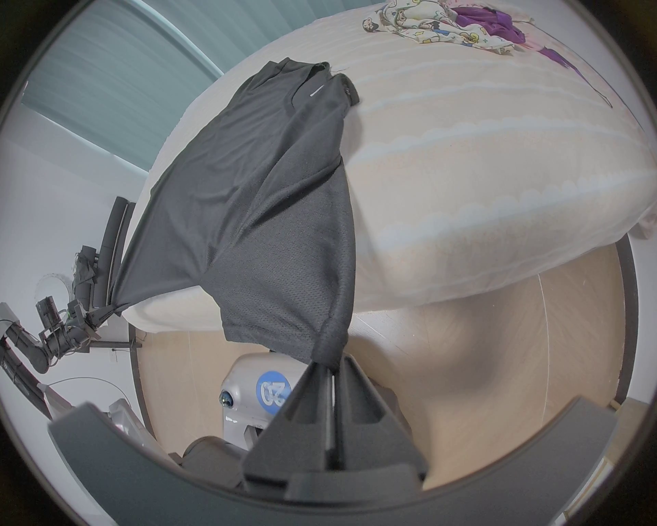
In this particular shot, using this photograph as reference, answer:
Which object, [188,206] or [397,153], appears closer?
[397,153]

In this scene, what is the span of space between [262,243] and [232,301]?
0.192ft

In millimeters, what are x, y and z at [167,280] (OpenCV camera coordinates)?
(-246, 26, 213)

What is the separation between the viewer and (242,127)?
23.7 centimetres

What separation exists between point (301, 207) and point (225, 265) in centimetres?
9.2

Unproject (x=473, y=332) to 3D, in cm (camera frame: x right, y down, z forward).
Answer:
(40.4, 19.3, 38.9)

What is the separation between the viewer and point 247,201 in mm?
167

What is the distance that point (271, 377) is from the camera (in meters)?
0.322

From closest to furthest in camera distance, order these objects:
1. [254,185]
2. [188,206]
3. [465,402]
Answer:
1. [254,185]
2. [188,206]
3. [465,402]

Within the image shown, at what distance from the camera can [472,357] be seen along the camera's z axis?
37.3 cm

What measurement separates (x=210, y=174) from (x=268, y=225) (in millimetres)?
199

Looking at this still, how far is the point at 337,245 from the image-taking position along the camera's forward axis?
11.9cm

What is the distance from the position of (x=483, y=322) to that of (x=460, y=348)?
98 millimetres

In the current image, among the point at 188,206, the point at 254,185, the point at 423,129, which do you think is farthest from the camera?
the point at 188,206

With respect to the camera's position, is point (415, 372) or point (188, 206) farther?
point (415, 372)

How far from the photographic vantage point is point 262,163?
169 millimetres

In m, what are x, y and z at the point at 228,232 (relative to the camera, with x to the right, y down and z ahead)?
(-0.105, -0.033, 0.170)

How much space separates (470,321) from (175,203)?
75.6 centimetres

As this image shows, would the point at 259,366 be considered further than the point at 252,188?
Yes

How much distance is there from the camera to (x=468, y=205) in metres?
0.104

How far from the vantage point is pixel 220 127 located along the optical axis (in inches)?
10.93

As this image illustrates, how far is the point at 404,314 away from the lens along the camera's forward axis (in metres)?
0.475

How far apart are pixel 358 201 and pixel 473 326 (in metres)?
0.513
